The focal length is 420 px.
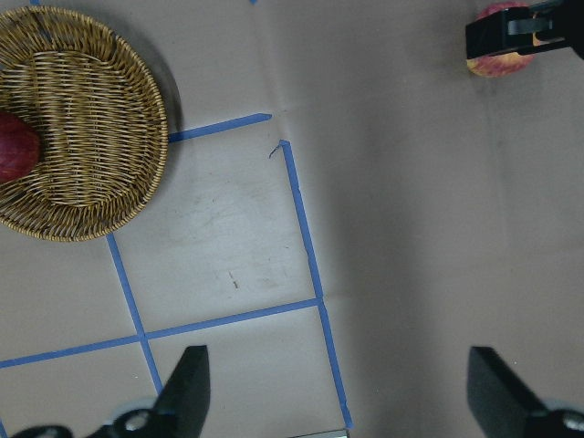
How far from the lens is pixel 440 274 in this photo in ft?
1.706

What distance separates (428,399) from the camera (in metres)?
0.555

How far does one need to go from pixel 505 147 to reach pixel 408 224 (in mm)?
140

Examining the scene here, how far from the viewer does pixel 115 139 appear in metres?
0.487

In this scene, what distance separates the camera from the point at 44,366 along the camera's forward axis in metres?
0.550

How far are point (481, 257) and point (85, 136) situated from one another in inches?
19.30

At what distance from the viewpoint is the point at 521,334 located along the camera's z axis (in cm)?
53.5

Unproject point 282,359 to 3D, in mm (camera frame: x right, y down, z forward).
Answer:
(-16, 180, 546)

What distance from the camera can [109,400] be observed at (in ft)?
1.836

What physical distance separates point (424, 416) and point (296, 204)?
1.086ft

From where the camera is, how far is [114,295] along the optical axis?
53.0cm

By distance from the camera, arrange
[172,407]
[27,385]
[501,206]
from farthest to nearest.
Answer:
[27,385]
[501,206]
[172,407]

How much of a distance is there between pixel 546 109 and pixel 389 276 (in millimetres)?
262

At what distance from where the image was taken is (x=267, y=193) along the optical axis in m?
0.503

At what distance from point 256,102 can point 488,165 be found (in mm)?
278

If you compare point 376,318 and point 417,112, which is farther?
point 376,318

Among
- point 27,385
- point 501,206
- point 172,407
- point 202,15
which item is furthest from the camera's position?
point 27,385

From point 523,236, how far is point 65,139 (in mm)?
552

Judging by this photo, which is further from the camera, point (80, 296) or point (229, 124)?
point (80, 296)

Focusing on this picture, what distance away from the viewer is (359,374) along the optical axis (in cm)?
54.9

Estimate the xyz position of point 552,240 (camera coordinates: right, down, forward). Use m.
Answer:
(0.312, 0.024, 0.511)

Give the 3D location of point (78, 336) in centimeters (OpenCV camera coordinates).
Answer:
(-27.8, 14.9, 54.2)

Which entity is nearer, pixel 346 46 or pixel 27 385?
pixel 346 46
